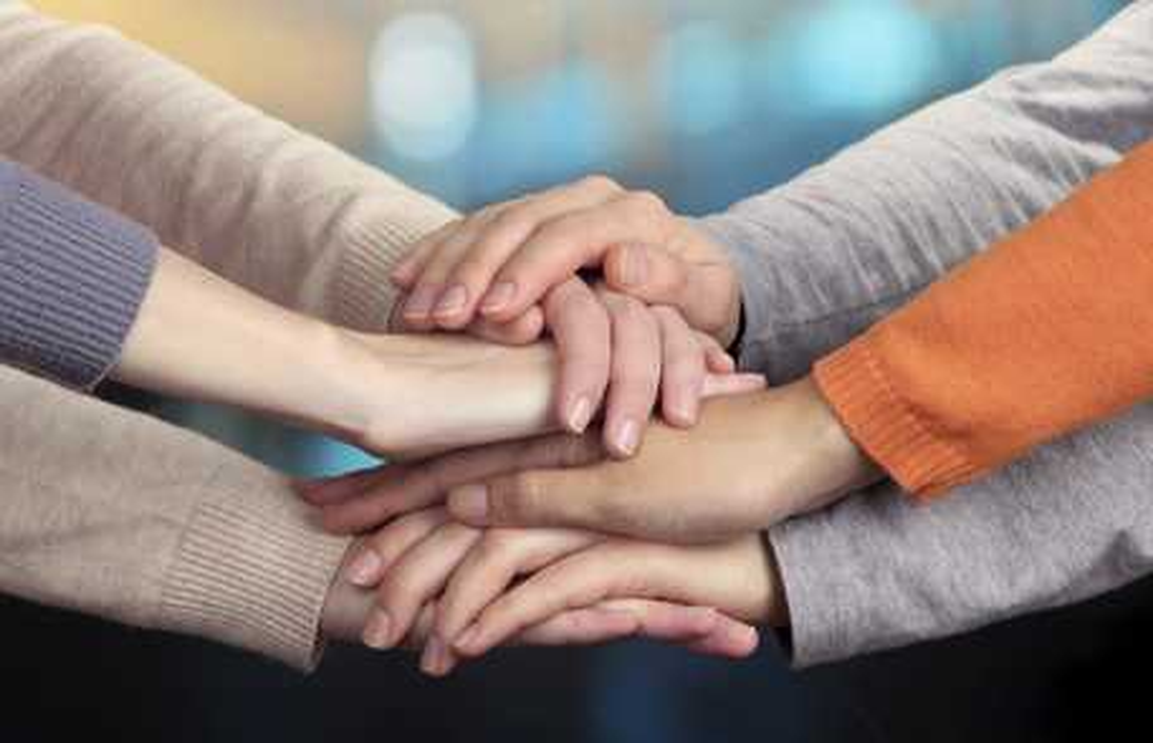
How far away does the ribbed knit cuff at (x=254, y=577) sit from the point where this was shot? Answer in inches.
39.0 inches.

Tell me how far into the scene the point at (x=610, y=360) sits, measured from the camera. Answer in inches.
37.5 inches.

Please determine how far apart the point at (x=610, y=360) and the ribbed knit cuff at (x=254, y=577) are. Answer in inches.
6.2 inches.

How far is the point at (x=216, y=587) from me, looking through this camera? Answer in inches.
39.1 inches.

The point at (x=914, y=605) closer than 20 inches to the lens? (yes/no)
No.

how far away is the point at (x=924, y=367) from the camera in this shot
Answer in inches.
35.6 inches.

